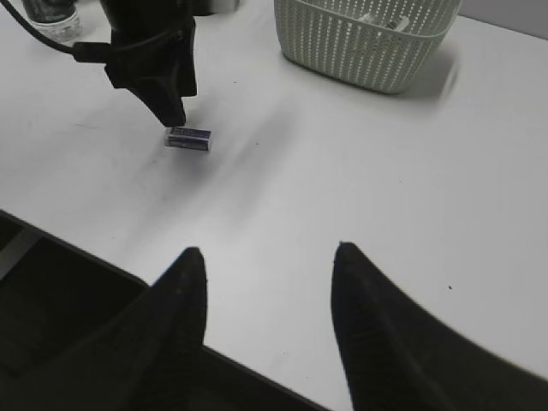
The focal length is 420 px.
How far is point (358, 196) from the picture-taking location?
0.423 meters

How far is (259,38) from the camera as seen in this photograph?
575 millimetres

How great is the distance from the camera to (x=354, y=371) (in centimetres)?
10.1

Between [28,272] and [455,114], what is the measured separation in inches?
44.25

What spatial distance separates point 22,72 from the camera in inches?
20.05

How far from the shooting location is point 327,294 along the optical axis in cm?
36.0

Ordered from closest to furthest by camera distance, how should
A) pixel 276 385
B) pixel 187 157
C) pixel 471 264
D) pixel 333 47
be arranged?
pixel 276 385 < pixel 471 264 < pixel 187 157 < pixel 333 47

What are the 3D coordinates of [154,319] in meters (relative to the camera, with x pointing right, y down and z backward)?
(-0.023, 0.025, -0.080)

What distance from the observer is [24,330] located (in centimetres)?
104.8

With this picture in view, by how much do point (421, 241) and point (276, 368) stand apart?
178mm

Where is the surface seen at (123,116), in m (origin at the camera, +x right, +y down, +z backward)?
(-0.171, -0.083, -0.475)

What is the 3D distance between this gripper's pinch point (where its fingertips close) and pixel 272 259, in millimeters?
258

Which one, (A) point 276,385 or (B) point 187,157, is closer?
(A) point 276,385

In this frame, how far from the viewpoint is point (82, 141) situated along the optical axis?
1.471 feet

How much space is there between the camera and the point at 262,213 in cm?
40.6

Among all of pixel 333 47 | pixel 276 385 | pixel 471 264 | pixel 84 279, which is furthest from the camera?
pixel 84 279

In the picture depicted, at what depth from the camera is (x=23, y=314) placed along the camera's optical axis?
3.509 feet

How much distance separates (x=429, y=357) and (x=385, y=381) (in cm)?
1.3

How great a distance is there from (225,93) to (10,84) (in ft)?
0.822

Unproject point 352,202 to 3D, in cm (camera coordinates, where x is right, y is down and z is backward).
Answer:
(7.6, 1.3, -41.8)

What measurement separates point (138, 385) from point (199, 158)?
0.390 metres

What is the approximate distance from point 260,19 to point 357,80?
18.6 centimetres

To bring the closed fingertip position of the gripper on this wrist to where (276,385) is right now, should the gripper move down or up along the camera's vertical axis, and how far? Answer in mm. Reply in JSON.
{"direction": "down", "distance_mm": 122}

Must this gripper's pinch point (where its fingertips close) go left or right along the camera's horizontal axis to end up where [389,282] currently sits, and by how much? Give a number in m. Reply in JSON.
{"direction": "right", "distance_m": 0.027}

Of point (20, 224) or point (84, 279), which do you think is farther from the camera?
point (84, 279)

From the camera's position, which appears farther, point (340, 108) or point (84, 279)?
point (84, 279)

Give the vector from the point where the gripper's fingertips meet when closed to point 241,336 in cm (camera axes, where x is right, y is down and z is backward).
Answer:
(-2.6, 9.1, -21.5)
